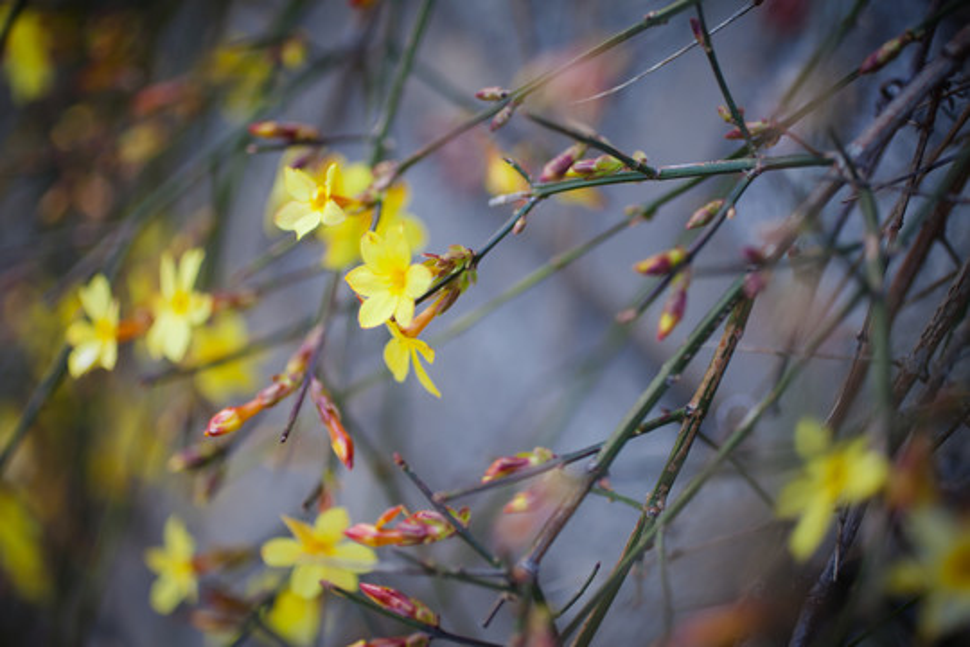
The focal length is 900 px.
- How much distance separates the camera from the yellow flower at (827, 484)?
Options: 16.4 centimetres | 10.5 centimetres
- 16.4 centimetres
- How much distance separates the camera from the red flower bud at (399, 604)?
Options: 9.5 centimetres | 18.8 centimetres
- 18.8 centimetres
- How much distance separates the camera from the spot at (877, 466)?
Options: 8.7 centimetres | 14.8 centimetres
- 14.8 centimetres
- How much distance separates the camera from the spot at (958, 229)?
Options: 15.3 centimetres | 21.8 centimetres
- 21.8 centimetres
